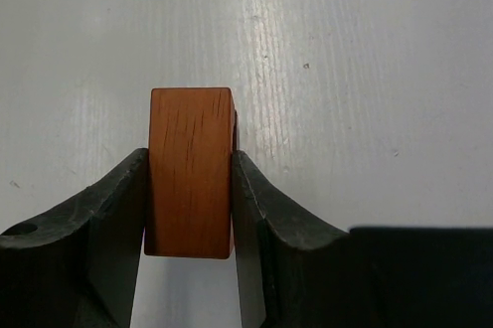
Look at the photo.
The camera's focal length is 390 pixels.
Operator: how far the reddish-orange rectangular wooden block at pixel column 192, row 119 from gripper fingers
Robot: Looks like 1.6 cm.
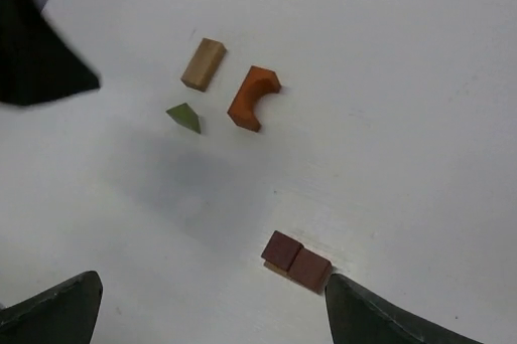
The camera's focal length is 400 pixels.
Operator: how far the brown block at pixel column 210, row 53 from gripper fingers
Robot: Looks like 39.4 cm.
